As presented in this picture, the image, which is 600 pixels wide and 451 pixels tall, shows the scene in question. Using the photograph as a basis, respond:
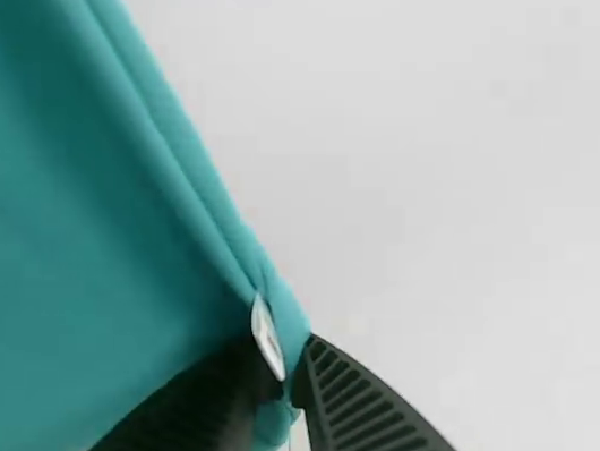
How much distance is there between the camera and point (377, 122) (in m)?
0.409

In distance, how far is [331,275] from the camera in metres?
0.397

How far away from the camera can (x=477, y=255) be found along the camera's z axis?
383 millimetres

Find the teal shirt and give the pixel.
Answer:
(74, 232)

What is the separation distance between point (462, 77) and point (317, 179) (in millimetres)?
140

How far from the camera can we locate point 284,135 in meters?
0.420

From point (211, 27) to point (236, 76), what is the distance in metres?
0.050

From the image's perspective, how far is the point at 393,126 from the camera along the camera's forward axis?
16.01 inches

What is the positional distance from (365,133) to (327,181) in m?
0.049

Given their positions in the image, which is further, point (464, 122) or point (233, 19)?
point (233, 19)

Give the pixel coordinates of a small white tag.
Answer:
(265,338)

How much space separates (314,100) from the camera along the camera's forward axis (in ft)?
1.379

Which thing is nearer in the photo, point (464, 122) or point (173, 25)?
point (464, 122)

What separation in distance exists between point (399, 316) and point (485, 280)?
0.232 ft

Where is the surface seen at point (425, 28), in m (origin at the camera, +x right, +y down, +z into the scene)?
(0.101, -0.159, 0.417)

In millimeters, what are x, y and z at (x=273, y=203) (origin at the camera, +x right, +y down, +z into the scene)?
(-21, -18, 412)

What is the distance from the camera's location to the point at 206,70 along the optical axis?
0.442 metres

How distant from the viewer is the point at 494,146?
1.289ft

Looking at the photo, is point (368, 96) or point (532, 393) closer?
point (532, 393)
